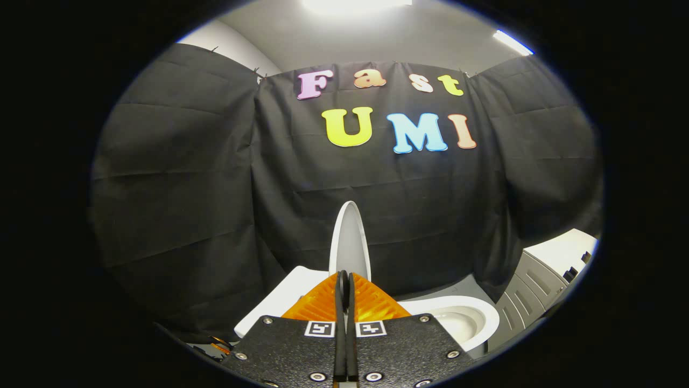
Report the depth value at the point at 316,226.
103.2 centimeters
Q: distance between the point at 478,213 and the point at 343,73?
157.6 centimeters
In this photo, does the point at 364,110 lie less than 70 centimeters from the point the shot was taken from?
no
